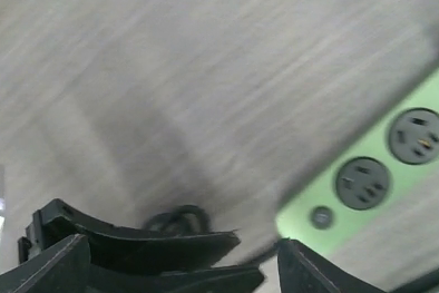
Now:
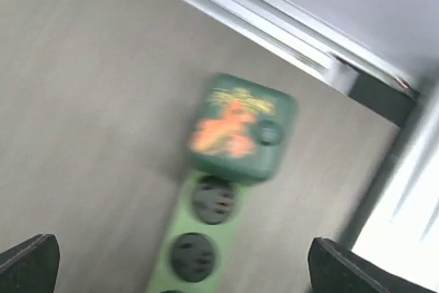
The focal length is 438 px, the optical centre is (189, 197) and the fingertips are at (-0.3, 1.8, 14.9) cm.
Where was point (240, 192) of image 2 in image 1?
out of view
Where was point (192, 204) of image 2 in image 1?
out of view
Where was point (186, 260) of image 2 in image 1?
[408, 136]
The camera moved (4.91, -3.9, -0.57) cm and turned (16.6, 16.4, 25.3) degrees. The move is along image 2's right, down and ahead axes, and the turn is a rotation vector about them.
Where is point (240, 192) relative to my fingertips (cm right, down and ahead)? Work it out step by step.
In image 1: out of view, so can't triangulate
Depth by eye: about 32.0 cm
Right of the camera = (x - centre x) * depth / focal length = (240 - 189) * 32.0 / 438 = 3.7 cm
Down from the camera = (y - centre y) * depth / focal length = (192 - 197) * 32.0 / 438 = -0.4 cm
From the fingertips = (right, down, depth) - fingertips = (3.7, -0.4, 32.0) - (-0.3, 1.8, 14.9) = (4.0, -2.2, 17.1) cm
Is that point where the fingertips would close? no
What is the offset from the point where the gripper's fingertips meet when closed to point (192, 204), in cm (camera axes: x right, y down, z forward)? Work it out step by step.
In image 1: out of view, so can't triangulate
Depth by eye: about 31.9 cm
Right of the camera = (x - centre x) * depth / focal length = (192 - 189) * 31.9 / 438 = 0.2 cm
Down from the camera = (y - centre y) * depth / focal length = (204 - 197) * 31.9 / 438 = 0.5 cm
From the fingertips = (right, down, depth) - fingertips = (0.2, 0.5, 31.9) - (-0.3, 1.8, 14.9) = (0.5, -1.3, 17.0) cm
Is that point where the fingertips would close? no
